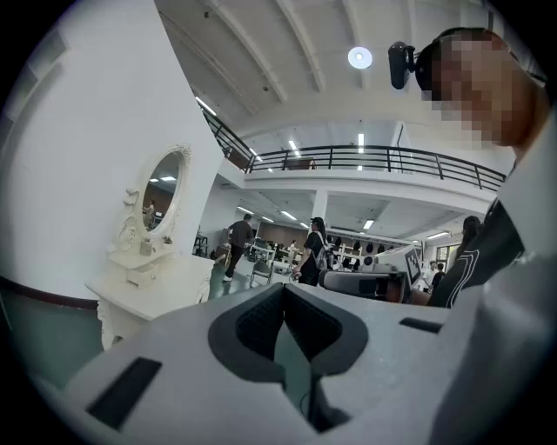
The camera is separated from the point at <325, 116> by 3361 millimeters.
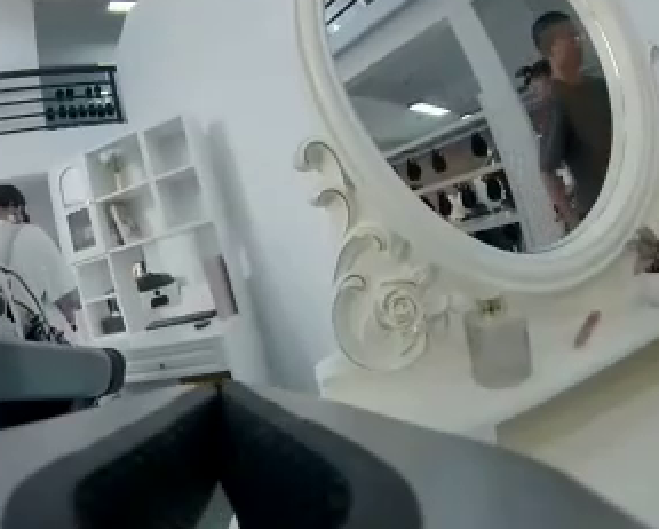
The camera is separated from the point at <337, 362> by 458 millimeters.
